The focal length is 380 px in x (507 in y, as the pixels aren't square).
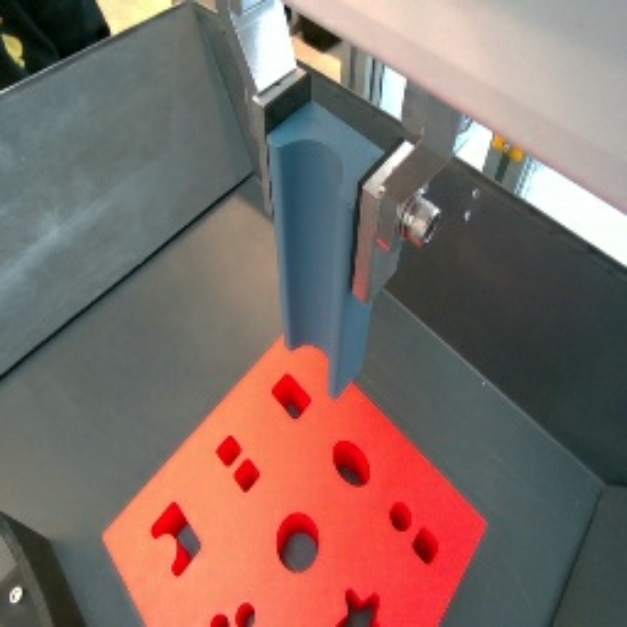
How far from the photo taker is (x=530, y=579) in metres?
0.336

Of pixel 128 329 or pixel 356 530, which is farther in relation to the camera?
pixel 128 329

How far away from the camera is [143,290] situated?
1.637ft

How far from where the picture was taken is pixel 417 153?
0.357 feet

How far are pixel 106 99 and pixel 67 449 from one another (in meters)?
0.333

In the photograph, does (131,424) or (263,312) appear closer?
(131,424)

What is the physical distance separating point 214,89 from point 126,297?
265mm

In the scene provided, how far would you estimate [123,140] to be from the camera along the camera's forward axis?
508 mm

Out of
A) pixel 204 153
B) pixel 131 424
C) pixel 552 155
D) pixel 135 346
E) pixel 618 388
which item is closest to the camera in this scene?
pixel 552 155

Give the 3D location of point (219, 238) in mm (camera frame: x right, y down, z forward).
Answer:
(-123, -79, 538)

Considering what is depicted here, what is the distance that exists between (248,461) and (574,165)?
32.0 cm

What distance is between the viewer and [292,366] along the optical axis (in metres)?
0.385

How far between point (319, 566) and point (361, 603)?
3.7 centimetres

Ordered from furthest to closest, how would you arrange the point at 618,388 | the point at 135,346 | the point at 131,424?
the point at 135,346 > the point at 131,424 > the point at 618,388

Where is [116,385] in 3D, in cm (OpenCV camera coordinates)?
(-21.8, 6.2, 43.6)

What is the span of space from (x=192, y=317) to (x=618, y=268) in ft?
1.379

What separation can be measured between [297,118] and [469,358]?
0.363m

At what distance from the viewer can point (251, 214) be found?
55.9 centimetres

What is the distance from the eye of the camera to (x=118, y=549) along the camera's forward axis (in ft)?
1.017

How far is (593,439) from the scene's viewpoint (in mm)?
358

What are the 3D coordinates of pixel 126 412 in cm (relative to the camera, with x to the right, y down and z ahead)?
(-19.9, 8.2, 41.9)

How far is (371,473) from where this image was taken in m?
0.334

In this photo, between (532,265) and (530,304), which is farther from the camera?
(530,304)
